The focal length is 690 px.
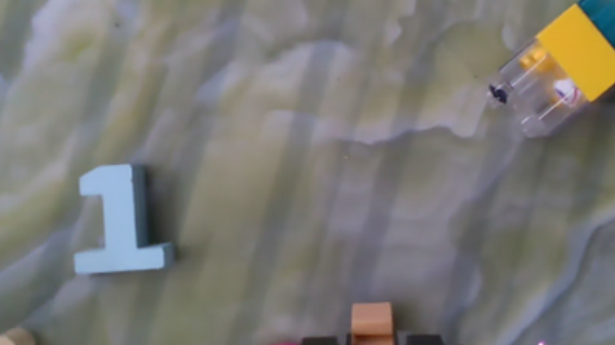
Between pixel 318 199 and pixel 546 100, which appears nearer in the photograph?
pixel 546 100

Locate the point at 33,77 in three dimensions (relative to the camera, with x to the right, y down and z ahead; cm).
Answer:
(-10.8, -3.8, 29.1)

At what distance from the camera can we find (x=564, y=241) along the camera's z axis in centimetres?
27.9

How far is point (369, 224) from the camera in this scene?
284 mm

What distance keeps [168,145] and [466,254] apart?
129mm

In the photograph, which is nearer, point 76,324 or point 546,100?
point 546,100

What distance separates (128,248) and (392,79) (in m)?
0.122

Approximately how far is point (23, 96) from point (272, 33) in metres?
0.101

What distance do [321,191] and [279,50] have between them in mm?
60

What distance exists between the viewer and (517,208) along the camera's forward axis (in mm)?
280

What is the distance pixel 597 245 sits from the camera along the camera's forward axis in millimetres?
278

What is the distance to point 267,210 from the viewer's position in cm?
28.6

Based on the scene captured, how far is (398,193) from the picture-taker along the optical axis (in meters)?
0.283

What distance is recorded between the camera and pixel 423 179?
0.282 meters

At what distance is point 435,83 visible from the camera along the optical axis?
28.1cm

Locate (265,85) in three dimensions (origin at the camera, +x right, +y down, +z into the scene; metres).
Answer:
(-0.017, -0.035, 0.285)

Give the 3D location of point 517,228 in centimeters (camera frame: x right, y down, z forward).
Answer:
(8.6, 2.3, 28.0)

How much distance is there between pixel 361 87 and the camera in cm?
28.3

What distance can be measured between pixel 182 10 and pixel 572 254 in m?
0.188

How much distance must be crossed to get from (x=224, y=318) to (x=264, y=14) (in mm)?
124

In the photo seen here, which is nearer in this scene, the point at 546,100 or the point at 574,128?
the point at 546,100
